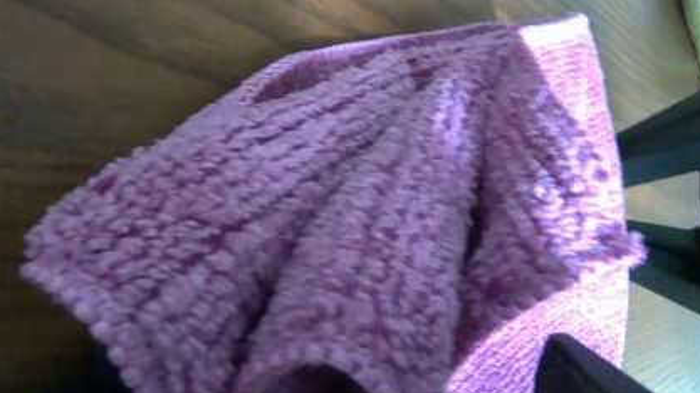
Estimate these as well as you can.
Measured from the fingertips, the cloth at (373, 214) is 3.1 cm away.
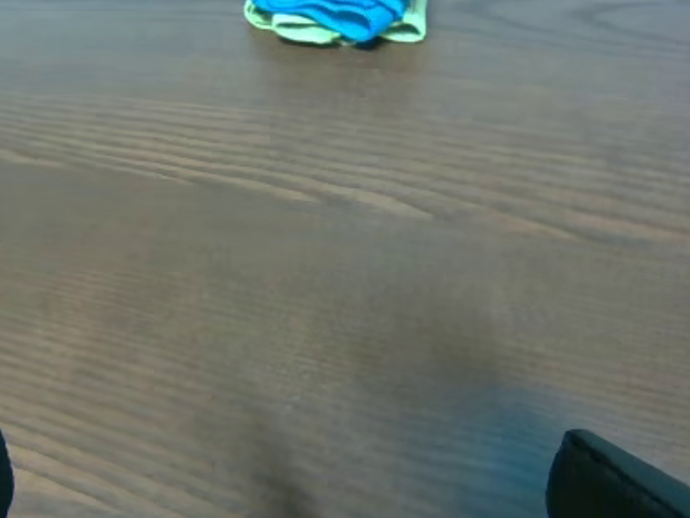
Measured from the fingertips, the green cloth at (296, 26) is 39.6 cm away.
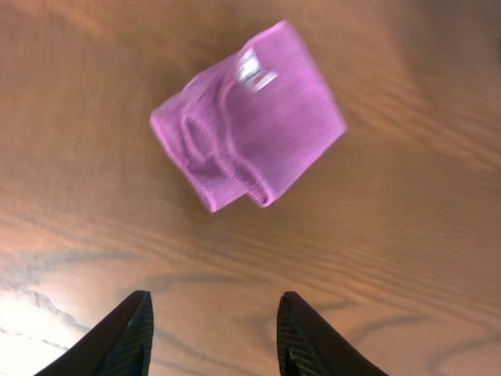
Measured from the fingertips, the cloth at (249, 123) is 21.5 cm away.
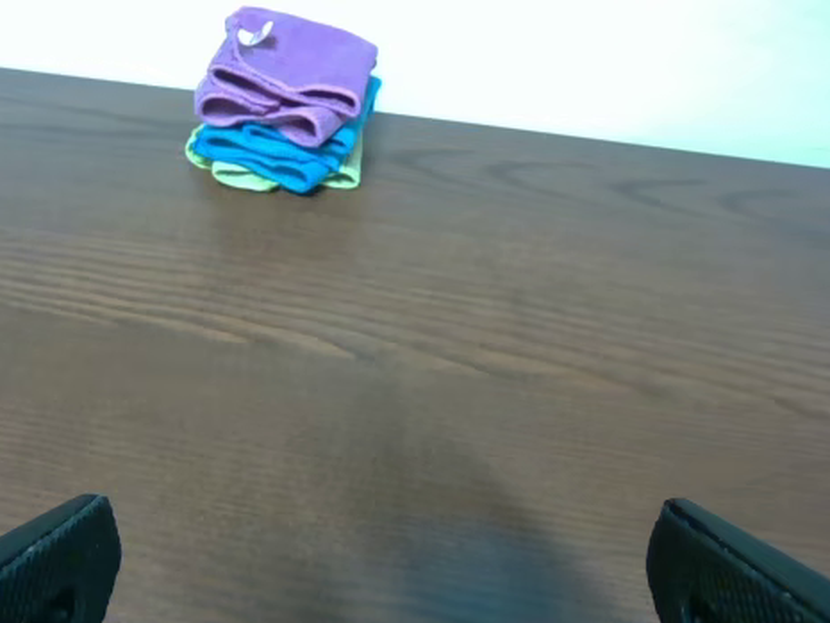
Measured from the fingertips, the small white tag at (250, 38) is 40.3 cm away.
